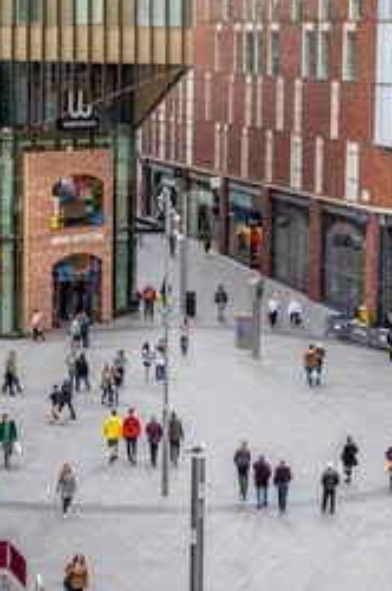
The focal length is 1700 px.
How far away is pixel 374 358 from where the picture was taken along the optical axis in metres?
57.1

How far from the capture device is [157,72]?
197 feet

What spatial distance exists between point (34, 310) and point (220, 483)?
21808mm

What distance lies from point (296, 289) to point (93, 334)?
13753 millimetres

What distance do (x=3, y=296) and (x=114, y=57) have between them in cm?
921

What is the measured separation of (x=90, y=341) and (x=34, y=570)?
87.1 feet

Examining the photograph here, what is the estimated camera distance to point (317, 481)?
40.1 meters

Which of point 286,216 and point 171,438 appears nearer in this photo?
point 171,438

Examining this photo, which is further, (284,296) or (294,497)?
(284,296)

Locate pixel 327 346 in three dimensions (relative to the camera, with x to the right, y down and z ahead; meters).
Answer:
(4.58, 1.77, 59.22)

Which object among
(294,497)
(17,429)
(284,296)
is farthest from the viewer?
(284,296)

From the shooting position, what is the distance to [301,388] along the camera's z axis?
51.4 meters

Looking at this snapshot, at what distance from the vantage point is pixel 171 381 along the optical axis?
5230 cm

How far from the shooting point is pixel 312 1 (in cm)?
6739

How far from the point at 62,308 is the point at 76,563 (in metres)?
32.7

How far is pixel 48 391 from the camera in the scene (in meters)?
50.7

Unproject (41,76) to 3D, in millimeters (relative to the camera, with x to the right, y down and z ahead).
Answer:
(-5433, -7672, 59509)

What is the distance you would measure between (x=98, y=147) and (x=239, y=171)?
18416 millimetres

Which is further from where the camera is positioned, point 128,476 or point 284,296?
point 284,296

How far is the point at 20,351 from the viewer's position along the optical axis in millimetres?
57640

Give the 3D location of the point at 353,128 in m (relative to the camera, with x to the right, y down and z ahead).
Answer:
(5.88, -6.24, 63.23)

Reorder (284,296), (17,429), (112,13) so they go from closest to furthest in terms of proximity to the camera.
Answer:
(17,429) → (112,13) → (284,296)

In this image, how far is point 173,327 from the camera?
207 ft
